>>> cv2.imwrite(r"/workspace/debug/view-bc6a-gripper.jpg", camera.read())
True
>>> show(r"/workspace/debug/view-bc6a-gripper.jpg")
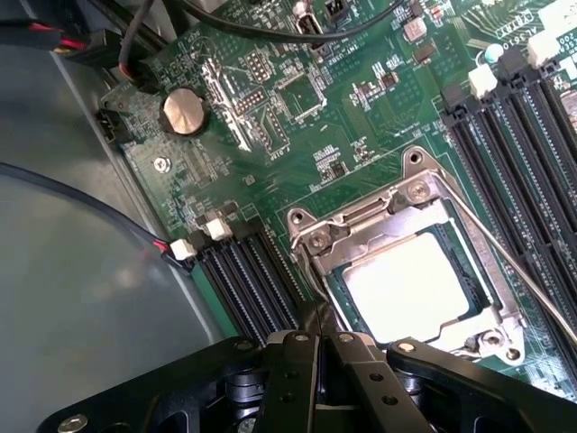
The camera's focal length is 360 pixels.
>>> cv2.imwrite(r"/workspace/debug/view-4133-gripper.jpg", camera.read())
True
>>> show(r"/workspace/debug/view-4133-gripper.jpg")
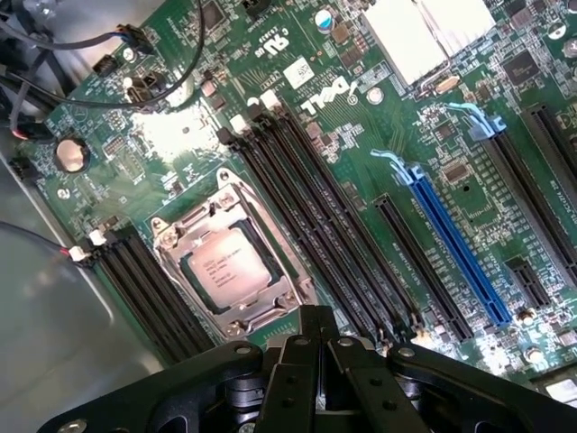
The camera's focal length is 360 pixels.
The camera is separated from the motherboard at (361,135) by 18.9 cm.
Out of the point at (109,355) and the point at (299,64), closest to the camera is the point at (299,64).
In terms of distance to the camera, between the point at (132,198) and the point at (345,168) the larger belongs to the point at (132,198).
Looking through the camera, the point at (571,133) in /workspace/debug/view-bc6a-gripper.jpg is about 13.2 cm away.
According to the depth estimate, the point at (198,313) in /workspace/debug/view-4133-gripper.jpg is 23.6 cm from the camera.
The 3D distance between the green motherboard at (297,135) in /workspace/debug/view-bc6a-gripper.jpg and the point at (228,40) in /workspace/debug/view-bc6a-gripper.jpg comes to 5.2 cm.
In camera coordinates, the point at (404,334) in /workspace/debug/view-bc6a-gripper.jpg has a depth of 15.4 cm.
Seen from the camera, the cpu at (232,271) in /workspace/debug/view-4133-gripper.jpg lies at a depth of 21.3 cm.
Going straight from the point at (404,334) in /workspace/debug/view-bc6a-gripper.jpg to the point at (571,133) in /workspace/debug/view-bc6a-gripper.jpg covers 10.1 cm.
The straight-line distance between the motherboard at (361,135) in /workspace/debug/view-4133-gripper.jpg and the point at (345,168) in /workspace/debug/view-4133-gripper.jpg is 1.9 cm.
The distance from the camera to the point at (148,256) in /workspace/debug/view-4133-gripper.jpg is 22.9 cm.
